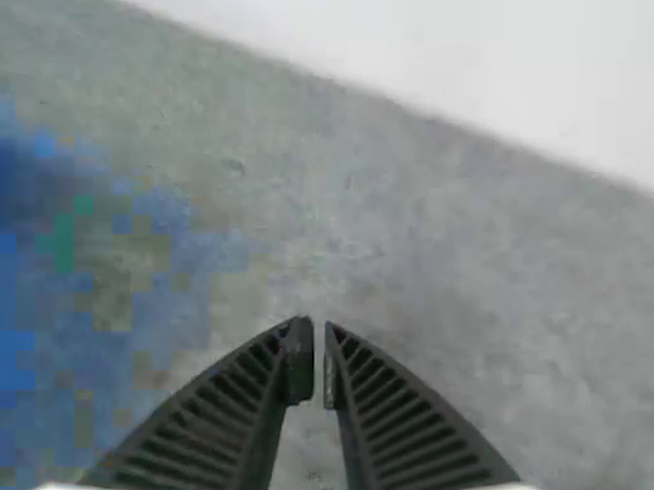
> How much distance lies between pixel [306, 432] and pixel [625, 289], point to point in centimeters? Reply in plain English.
approx 24.0 centimetres
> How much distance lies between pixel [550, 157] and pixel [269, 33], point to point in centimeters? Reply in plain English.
approx 22.2 centimetres
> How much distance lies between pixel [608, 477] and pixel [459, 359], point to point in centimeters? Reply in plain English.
approx 9.8 centimetres
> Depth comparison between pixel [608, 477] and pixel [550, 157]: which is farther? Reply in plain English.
It's pixel [550, 157].
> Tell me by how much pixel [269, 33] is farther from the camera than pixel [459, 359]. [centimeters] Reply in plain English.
6.0 centimetres more distance.
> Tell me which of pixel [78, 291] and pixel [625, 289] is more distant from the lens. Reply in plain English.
Pixel [625, 289] sits farther back.
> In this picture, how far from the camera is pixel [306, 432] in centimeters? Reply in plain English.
Roughly 25.0 centimetres.
